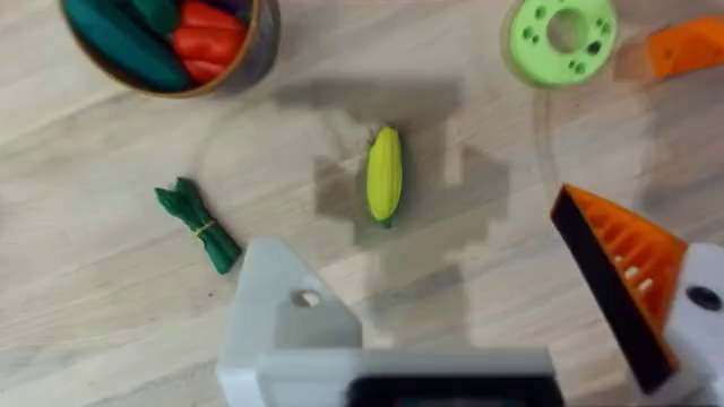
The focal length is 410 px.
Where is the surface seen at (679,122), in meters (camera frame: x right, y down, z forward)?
(0.318, -0.085, 0.409)

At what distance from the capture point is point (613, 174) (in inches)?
16.14

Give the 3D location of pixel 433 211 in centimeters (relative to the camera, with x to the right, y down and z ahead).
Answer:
(7.5, 0.4, 41.0)

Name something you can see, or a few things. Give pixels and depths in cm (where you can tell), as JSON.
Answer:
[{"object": "holder", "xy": [283, 322]}, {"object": "yellow-green vegetable", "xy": [385, 173], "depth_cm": 37.3}, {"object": "bucket", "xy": [170, 45], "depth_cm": 34.1}, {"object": "bright green disc", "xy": [562, 36], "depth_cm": 40.4}]

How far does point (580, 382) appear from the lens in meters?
0.41

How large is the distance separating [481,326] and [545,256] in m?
0.10

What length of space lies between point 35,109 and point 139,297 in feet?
0.70

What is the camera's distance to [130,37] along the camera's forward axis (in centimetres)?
31.0

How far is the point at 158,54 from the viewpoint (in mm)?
325

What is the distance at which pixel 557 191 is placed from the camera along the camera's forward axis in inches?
16.16

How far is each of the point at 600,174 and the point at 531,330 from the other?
17.0 cm

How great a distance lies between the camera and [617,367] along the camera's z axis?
1.356 ft

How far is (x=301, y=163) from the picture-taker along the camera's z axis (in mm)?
408

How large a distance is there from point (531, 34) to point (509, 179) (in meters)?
0.14

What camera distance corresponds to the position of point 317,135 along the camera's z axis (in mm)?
407
